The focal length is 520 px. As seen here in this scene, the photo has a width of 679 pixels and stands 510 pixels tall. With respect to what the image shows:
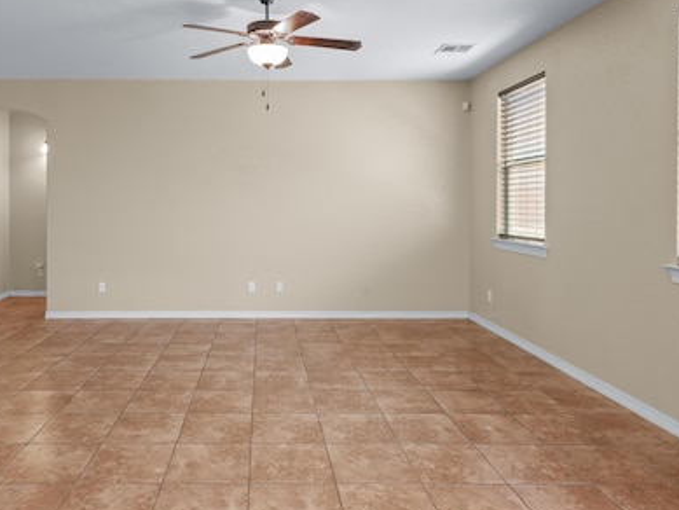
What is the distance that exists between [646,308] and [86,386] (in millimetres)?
3773

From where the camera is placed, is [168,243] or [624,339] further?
[168,243]

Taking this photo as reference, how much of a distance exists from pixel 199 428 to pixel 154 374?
1.11m

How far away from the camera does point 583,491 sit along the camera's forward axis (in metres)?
2.69

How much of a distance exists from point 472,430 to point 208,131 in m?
4.15

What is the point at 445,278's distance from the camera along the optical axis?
20.8 ft

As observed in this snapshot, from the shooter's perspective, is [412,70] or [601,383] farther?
[412,70]

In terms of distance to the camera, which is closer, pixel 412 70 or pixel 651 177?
pixel 651 177

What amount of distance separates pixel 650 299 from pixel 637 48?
1581 mm

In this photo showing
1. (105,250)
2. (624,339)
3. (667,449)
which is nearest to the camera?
(667,449)

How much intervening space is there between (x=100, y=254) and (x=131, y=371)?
7.21 ft

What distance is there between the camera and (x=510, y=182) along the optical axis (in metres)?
5.49

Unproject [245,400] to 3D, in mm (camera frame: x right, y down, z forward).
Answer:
(-654, 972, 3545)

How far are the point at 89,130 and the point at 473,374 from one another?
15.4ft

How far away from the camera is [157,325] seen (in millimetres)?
5573

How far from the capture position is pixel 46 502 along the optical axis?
2.25m

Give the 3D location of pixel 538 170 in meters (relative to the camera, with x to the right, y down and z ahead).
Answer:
(1.74, -0.78, 4.90)

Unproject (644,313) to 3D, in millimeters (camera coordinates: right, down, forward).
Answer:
(1859, 342, 3583)

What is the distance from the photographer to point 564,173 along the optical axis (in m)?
4.37

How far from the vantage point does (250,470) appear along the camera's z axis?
2.64 m

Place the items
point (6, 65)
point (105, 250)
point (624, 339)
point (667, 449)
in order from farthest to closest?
point (105, 250) → point (6, 65) → point (624, 339) → point (667, 449)

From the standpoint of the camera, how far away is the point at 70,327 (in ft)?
17.5

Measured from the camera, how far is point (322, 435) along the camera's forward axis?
3090mm
